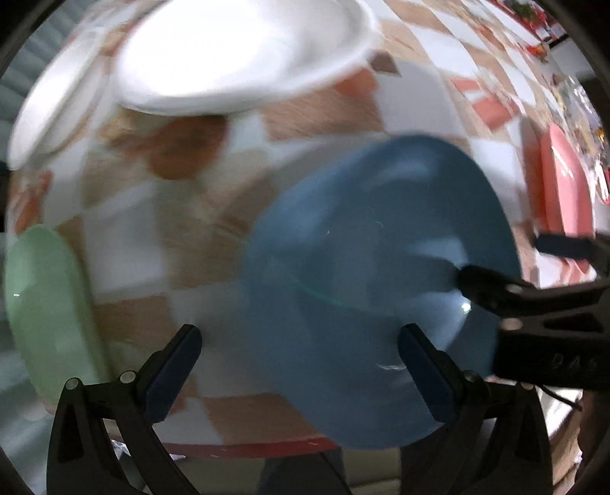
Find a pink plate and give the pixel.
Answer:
(564, 187)

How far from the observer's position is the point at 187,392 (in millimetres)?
111

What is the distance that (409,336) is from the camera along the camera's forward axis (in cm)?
9.3

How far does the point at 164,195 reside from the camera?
0.348ft

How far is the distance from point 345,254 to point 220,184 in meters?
0.070

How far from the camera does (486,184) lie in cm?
10.8

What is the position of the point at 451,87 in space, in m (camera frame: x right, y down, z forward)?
(0.111, -0.125, 0.109)

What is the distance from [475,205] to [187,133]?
6.78 inches

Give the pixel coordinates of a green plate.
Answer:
(46, 305)

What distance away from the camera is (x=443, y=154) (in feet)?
0.353

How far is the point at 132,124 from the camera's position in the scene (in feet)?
0.334

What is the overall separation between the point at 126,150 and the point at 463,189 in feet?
0.674

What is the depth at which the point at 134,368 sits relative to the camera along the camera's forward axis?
107 mm

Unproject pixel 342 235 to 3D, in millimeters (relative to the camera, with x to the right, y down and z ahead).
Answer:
(20, -11, 110)

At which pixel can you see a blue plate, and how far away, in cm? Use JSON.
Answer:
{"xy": [374, 267], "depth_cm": 11.1}

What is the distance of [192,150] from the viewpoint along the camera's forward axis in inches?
4.15

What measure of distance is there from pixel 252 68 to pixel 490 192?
163 mm
